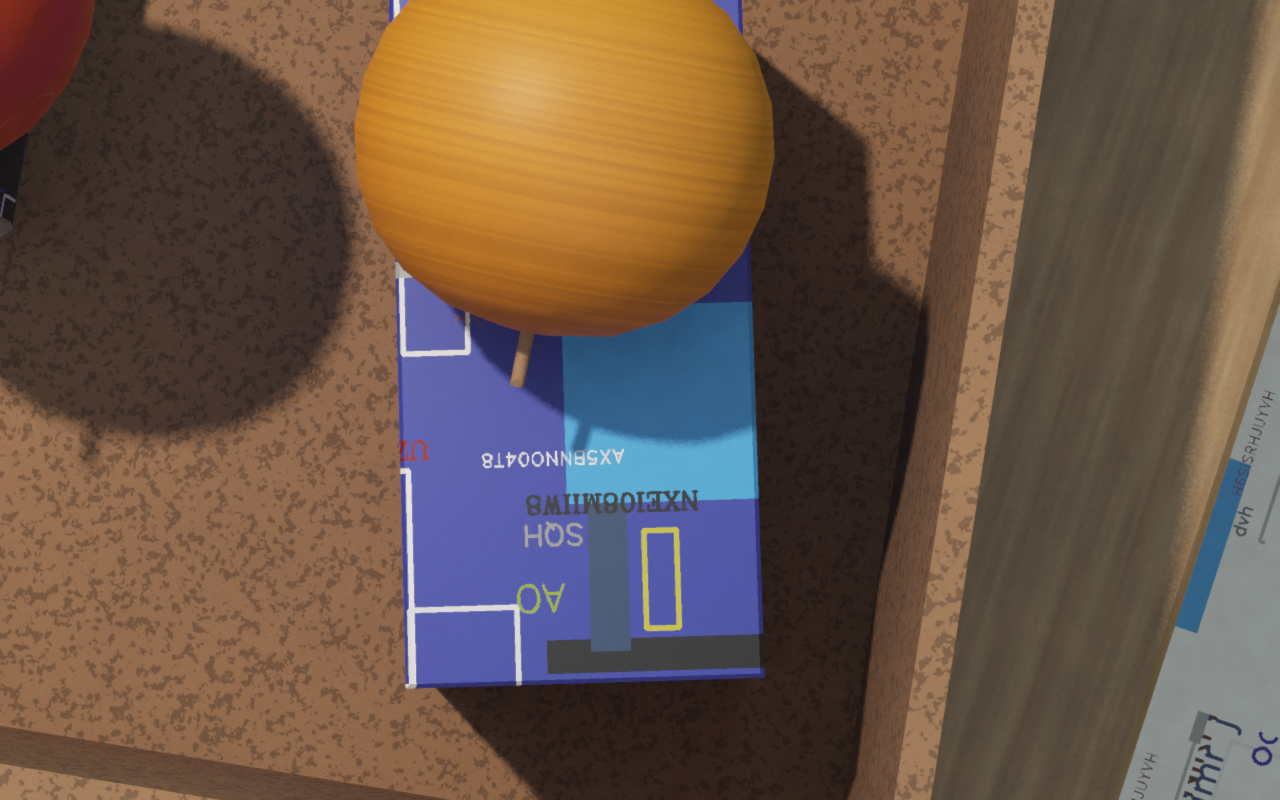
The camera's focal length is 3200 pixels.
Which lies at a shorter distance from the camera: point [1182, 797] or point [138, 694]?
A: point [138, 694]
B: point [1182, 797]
A
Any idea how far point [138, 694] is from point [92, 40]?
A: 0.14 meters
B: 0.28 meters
A
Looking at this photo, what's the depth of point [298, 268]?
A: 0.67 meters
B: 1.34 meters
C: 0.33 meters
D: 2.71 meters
A
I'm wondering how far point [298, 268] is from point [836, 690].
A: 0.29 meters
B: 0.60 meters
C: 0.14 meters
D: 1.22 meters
C
